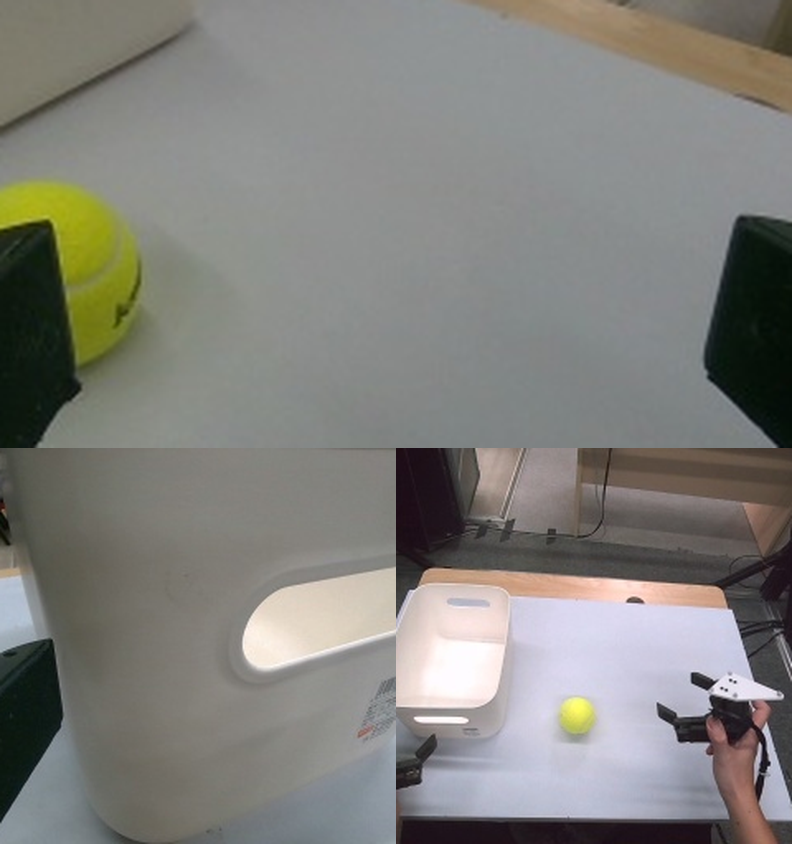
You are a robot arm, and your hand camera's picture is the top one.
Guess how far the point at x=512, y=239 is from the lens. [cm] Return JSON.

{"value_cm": 29.9}

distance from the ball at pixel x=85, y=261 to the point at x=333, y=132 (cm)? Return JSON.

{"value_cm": 16.5}

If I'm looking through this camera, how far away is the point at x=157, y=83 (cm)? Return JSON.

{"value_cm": 38.2}

